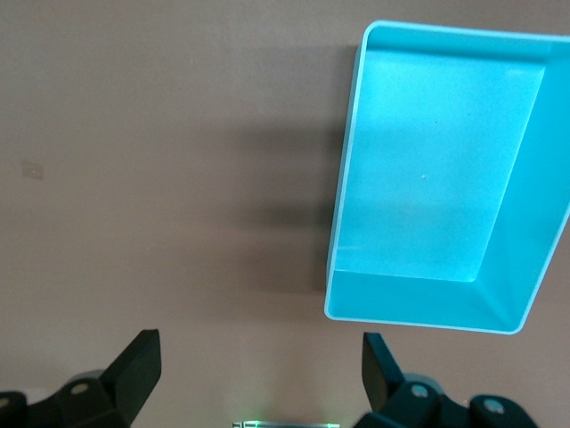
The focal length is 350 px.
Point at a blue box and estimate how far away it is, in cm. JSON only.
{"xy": [436, 170], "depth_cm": 44.5}
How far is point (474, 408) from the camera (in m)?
0.096
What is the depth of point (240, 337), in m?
0.554
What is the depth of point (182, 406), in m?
0.616
